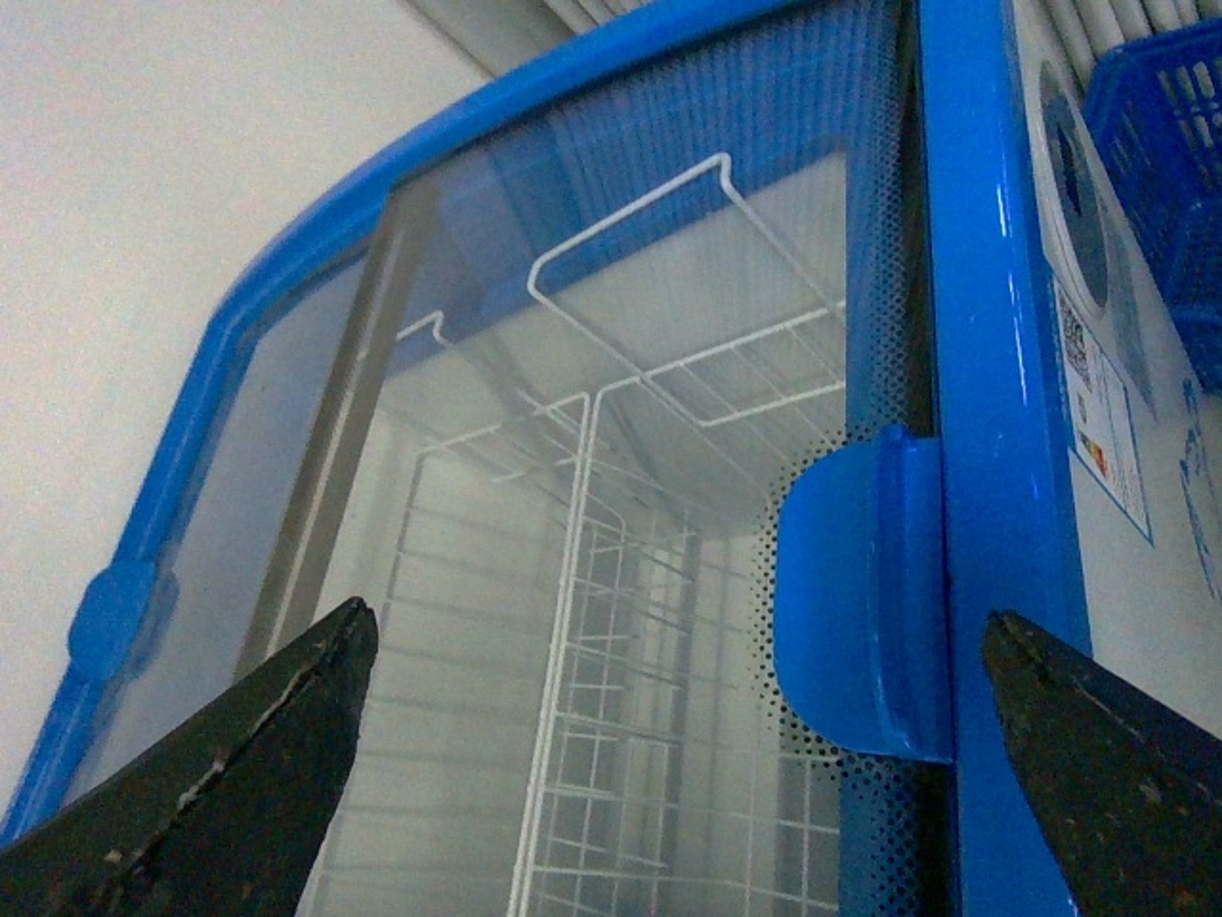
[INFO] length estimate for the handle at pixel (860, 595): 8 centimetres
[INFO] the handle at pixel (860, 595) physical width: 4 centimetres
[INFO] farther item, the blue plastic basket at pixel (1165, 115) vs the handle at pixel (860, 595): the blue plastic basket
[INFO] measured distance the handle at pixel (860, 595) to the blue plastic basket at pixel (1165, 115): 92 centimetres
